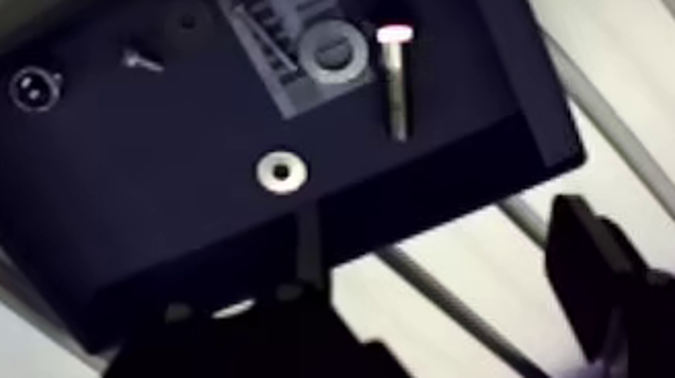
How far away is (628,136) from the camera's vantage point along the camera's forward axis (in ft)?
0.977

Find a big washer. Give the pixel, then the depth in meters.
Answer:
(335, 56), 0.267 meters

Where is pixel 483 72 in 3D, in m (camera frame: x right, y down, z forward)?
(0.051, -0.040, 0.271)

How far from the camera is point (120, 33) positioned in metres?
0.262

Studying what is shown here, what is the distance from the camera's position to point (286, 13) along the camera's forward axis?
0.260 m

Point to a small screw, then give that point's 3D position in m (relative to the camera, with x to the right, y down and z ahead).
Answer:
(142, 60), at (-0.066, -0.043, 0.261)

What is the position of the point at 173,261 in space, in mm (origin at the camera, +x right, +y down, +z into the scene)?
(-65, 29, 311)

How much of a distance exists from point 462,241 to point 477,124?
55 mm

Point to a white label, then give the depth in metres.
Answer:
(284, 9), 0.259 metres

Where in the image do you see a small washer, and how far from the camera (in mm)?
[284, 169], 291 mm

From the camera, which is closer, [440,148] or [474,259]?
[440,148]

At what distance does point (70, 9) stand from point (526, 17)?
0.145 meters

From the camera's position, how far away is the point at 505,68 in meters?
0.248

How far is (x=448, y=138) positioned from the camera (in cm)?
28.4

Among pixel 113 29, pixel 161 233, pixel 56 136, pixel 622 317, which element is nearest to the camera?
pixel 622 317

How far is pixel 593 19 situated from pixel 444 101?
0.205 ft

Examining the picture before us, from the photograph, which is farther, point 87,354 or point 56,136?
point 87,354

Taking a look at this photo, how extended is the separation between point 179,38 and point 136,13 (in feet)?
0.057

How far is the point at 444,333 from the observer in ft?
1.116

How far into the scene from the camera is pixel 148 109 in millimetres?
277

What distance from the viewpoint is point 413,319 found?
336 mm
